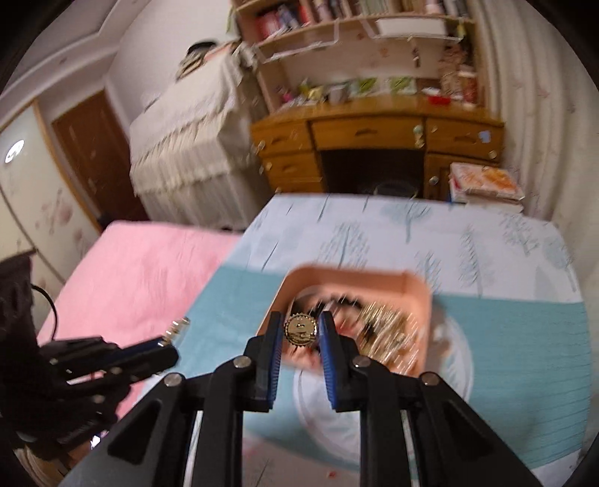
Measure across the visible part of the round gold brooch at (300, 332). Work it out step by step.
Real span ~ 1.9 cm
Endpoints: (300, 312), (300, 347)
Apparent span = 347 - 312 = 35 px
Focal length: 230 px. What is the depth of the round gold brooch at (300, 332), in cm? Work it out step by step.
Distance = focal length * real span / apparent span = 230 * 1.9 / 35 = 12.5 cm
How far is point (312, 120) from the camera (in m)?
0.87
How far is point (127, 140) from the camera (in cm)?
217.4
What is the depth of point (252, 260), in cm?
40.1
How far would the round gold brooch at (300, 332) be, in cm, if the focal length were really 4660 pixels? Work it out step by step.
Distance = focal length * real span / apparent span = 4660 * 1.9 / 35 = 253.0 cm
